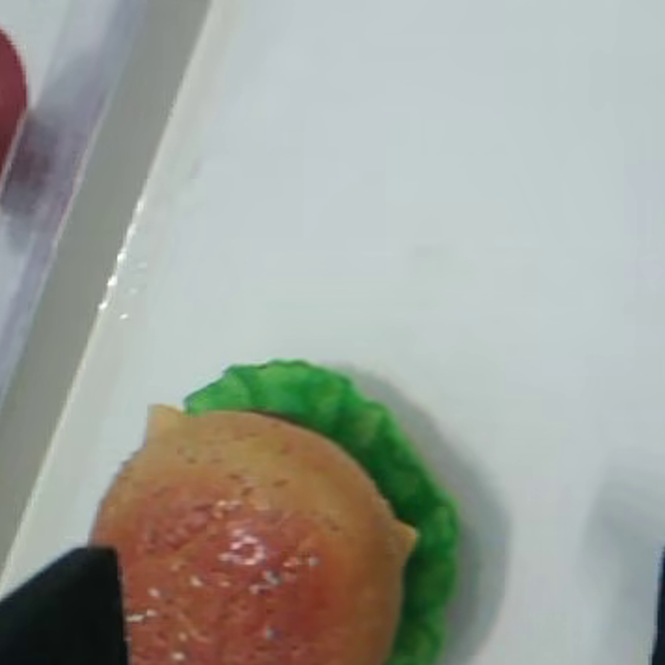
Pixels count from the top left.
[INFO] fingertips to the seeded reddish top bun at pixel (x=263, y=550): 10.8 centimeters
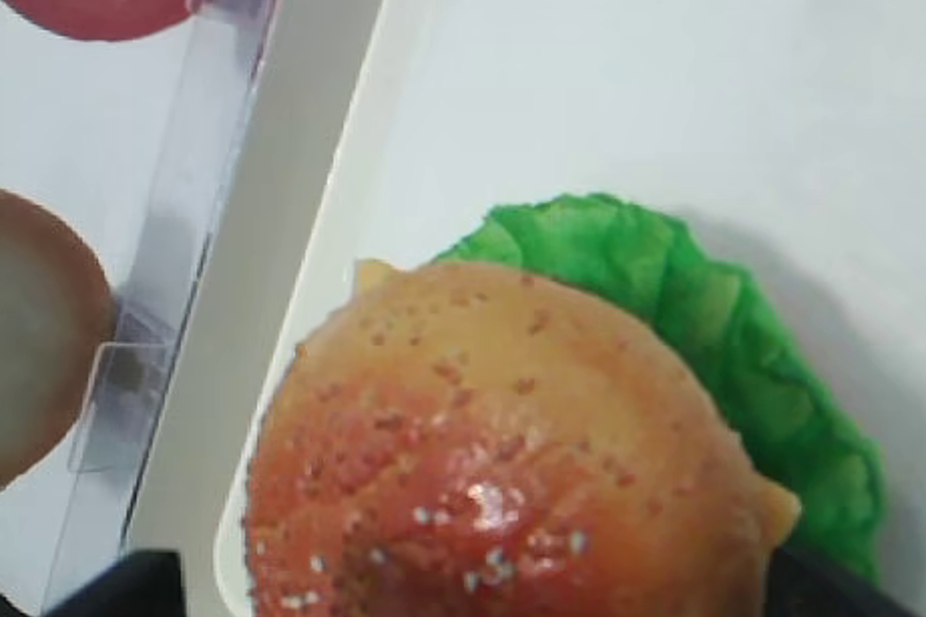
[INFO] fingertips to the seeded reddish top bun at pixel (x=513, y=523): 1.2 centimeters
